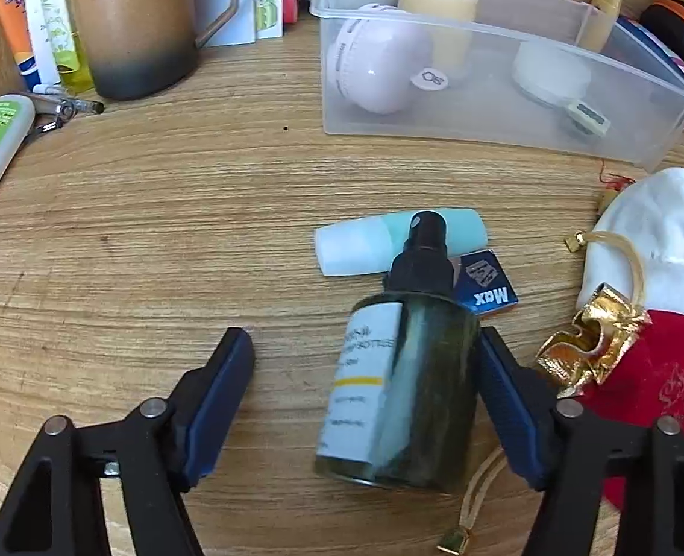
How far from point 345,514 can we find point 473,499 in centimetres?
4.2

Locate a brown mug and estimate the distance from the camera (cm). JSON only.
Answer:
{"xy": [134, 23], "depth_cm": 16.0}

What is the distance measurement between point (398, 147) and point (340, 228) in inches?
3.03

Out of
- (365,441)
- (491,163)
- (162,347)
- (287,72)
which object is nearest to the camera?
(365,441)

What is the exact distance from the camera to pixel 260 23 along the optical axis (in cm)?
24.9

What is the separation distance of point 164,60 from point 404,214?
0.623 ft

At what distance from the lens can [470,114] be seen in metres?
0.178

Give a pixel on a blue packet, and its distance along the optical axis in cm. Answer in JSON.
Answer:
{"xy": [490, 280], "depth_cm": 13.8}

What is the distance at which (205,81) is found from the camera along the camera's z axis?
221 millimetres

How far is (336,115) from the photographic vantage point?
180mm

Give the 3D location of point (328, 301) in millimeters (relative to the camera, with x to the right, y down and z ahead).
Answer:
(-5, 9, 141)

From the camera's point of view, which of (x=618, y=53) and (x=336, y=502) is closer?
(x=336, y=502)

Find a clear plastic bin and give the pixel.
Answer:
(483, 113)

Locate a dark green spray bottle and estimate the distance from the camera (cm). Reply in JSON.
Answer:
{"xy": [411, 379], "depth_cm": 9.0}

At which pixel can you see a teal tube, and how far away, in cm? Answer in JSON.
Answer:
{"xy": [363, 245], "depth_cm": 13.8}

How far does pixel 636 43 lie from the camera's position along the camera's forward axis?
0.582 ft

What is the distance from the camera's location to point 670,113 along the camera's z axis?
15.5cm

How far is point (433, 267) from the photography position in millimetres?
112

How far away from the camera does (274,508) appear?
100mm

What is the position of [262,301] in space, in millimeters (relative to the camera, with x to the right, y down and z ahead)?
(-30, 9, 139)

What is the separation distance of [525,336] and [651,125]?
0.184 meters

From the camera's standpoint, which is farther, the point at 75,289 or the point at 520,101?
the point at 520,101
